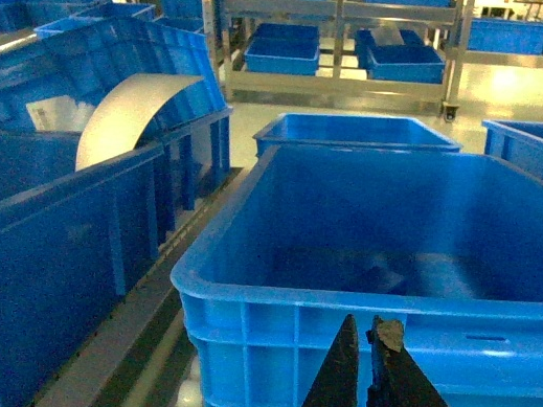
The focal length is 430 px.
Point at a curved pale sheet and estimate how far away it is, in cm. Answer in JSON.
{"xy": [123, 114], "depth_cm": 52.6}
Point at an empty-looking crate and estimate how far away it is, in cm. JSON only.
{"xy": [405, 133], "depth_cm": 99.9}
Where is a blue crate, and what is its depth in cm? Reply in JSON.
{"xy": [533, 367], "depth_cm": 20.2}
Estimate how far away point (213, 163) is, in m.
0.912
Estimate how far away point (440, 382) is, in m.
0.207
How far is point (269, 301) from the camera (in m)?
0.198
